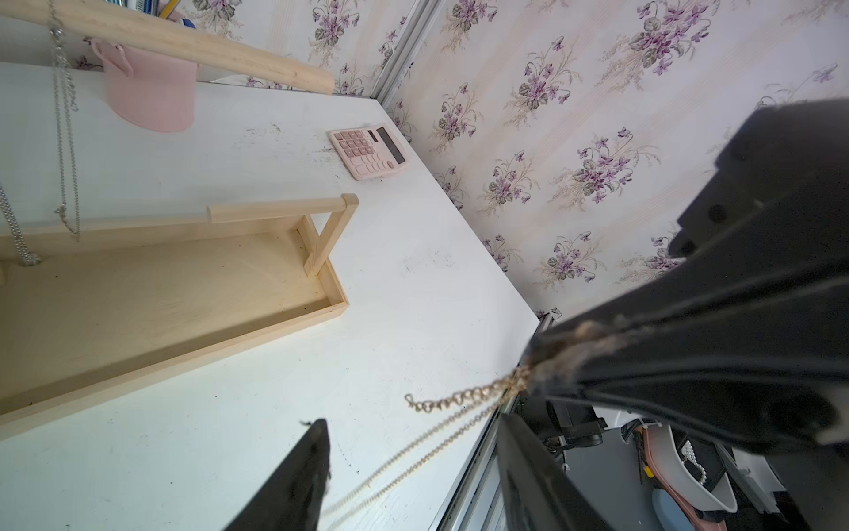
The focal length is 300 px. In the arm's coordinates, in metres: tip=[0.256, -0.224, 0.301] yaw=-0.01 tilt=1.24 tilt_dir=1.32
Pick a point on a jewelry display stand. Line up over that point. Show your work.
Jewelry display stand: pixel (162, 294)
Spot straight below the gripper: (419, 430)
Error right in the picture ≈ -0.136 m
Error up in the picture ≈ 0.158 m
Picture right, in the arm's axes = (cos(yaw), sin(yaw)) = (cos(-0.01), sin(-0.01)) = (1.000, -0.010)
Picture up, in the arm's axes = (-sin(yaw), cos(yaw)) = (0.010, 1.000)
Move = error right × picture right + error up × picture up = -0.136 × (1.000, -0.010) + 0.158 × (0.010, 1.000) = (-0.134, 0.159) m
Target = tip + move = (0.256, -0.224) + (-0.134, 0.159) = (0.122, -0.065) m
Length of the move = √((-0.134)² + 0.159²) = 0.208 m
Lined up before moving (within 0.02 m)? 0.208 ≥ 0.02, so no
